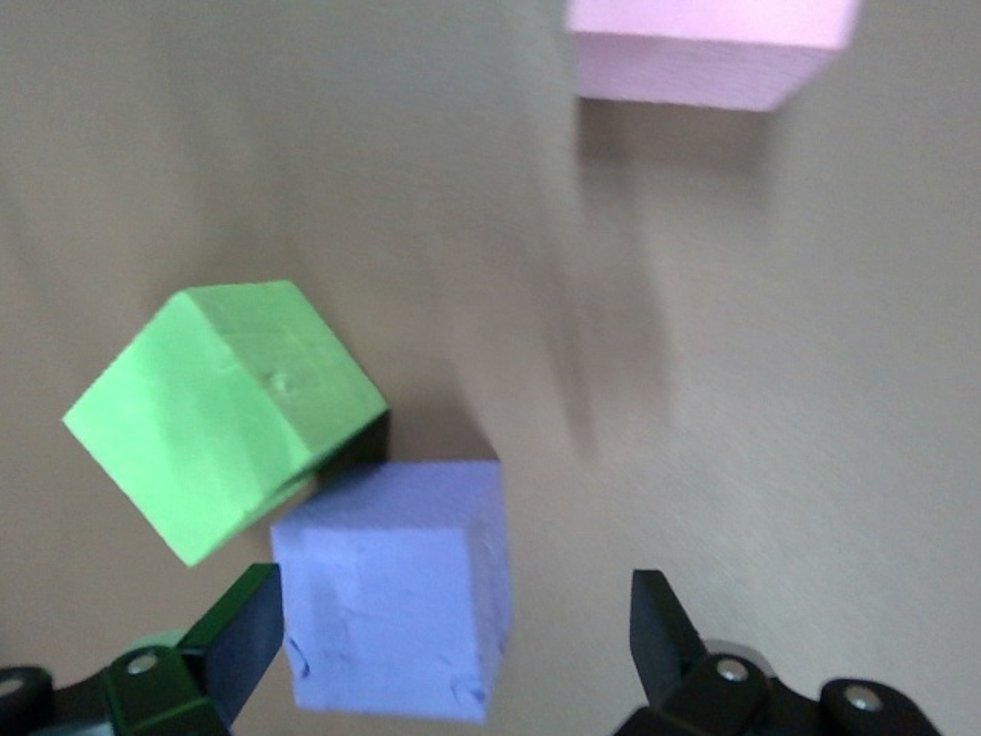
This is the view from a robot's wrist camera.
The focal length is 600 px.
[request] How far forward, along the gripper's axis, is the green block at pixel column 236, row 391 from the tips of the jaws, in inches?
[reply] 0.2 in
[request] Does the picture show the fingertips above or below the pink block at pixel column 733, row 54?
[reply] below
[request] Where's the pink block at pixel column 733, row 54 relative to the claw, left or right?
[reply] right
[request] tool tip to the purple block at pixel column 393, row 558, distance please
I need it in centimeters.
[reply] 2.1 cm
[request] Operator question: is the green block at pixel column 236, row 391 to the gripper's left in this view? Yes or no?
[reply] yes
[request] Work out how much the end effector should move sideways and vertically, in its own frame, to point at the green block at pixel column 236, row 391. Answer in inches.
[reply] 2.4 in to the left / 2.3 in up
